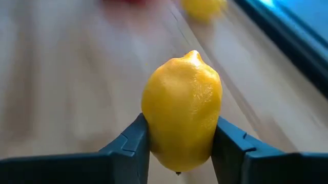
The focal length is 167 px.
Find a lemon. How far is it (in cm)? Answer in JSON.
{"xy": [182, 119], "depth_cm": 7.9}
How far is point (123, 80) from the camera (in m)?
0.207
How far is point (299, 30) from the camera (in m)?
0.217
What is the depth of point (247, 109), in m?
0.184
